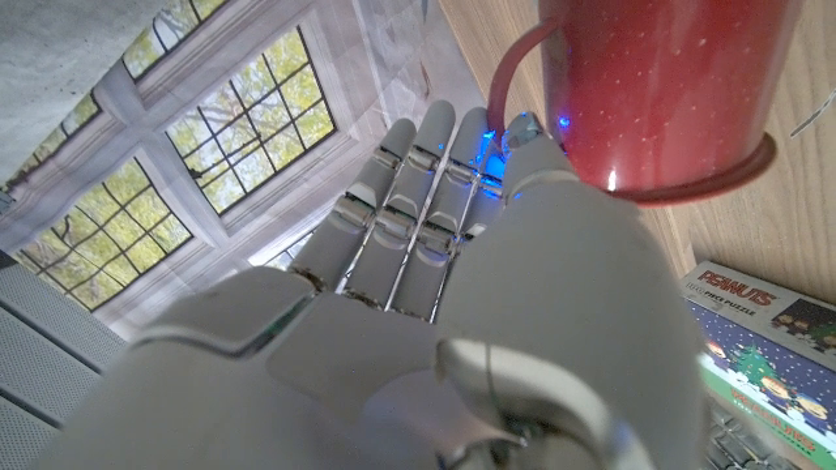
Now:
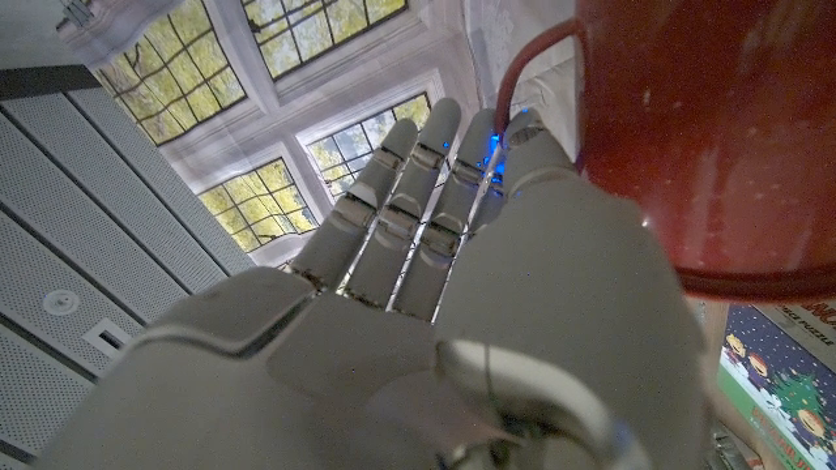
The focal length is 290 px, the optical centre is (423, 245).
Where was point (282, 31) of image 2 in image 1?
[224, 172]
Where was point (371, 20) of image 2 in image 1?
[307, 145]
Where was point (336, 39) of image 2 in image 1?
[277, 167]
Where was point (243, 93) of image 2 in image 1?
[188, 234]
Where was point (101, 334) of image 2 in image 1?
out of view
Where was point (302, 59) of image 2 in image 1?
[246, 191]
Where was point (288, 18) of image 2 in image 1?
[228, 160]
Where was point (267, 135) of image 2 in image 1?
[217, 267]
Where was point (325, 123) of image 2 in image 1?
[277, 241]
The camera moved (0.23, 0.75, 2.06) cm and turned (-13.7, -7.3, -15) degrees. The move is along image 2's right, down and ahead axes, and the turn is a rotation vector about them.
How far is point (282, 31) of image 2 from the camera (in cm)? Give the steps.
In image 1: (224, 172)
Lens distortion: small, but non-square pixels can throw off triangulation
Depth ≈ 49.9 cm
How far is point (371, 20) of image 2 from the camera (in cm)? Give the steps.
In image 1: (307, 145)
Lens distortion: small, but non-square pixels can throw off triangulation
Depth ≈ 47.9 cm
